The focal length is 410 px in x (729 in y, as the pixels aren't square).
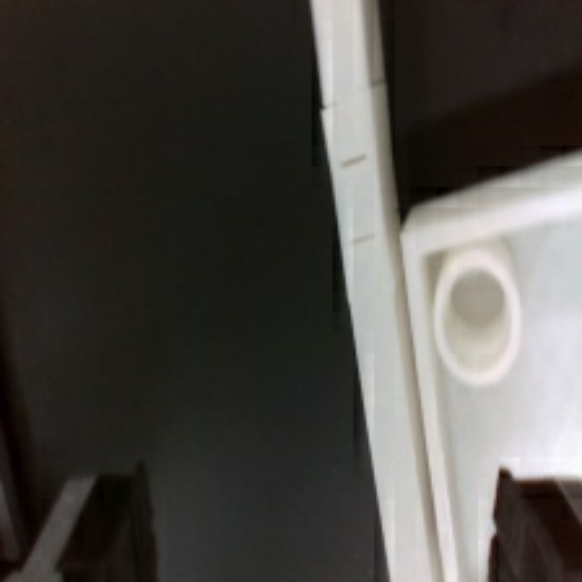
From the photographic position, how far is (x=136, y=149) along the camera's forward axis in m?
0.262

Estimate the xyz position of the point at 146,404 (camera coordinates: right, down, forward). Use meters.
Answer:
(-0.108, 0.048, 0.299)

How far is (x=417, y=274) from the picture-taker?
175mm

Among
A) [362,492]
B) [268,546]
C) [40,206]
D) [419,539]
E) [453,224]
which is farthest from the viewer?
[40,206]

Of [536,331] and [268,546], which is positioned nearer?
[536,331]

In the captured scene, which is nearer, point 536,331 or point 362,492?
point 536,331

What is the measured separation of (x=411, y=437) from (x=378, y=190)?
0.214 feet

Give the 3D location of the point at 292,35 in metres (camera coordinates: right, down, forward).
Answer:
(-0.001, -0.071, 0.207)

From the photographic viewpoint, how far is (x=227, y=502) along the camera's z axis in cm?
28.2

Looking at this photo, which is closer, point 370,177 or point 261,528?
point 370,177

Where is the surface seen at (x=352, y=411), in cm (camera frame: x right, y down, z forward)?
(3.2, 3.9, 22.9)

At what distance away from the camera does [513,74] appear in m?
0.171

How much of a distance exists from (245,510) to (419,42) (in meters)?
0.195

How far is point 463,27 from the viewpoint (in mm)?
176

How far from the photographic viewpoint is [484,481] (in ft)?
0.667

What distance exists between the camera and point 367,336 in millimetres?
185

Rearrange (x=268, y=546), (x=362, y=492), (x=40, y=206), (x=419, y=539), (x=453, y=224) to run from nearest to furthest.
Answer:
(x=453, y=224) → (x=419, y=539) → (x=362, y=492) → (x=268, y=546) → (x=40, y=206)

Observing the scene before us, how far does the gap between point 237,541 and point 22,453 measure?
233 mm

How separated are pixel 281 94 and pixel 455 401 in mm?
124

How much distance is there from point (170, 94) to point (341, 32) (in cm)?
12.1

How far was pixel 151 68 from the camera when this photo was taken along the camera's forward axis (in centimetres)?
24.6

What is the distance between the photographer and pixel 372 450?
195 millimetres

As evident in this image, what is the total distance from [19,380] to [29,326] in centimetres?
4.1
